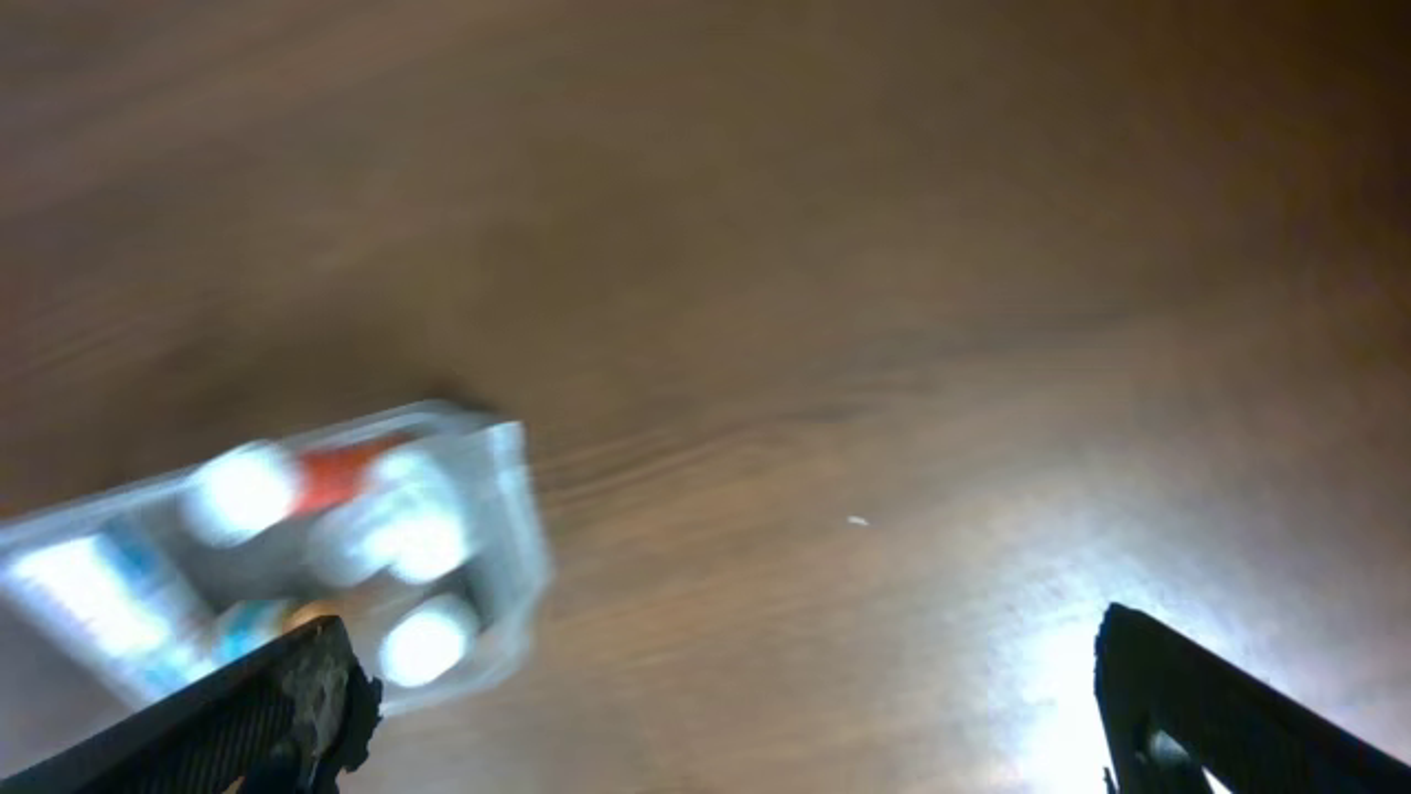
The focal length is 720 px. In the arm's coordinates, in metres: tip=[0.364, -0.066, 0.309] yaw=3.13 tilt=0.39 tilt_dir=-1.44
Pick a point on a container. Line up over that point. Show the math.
Container: at (468, 440)
Where the gripper would land: (735, 434)
Error right in the image ≈ -0.136 m
Error up in the image ≈ 0.000 m
Image right, in the arm's axes = (cos(yaw), sin(yaw)) = (cos(3.13), sin(3.13)) = (-1.000, 0.012)
Image up, in the arm's axes = (-sin(yaw), cos(yaw)) = (-0.012, -1.000)
Move = error right × image right + error up × image up = -0.136 × (-1.000, 0.012) + 0.000 × (-0.012, -1.000) = (0.136, -0.002) m
Goal = tip + move = (0.364, -0.066) + (0.136, -0.002) = (0.500, -0.068) m
Length of the move = √(0.136² + (-0.002)²) = 0.136 m
Lined up already (within 0.02 m)? 0.136 ≥ 0.02, so no
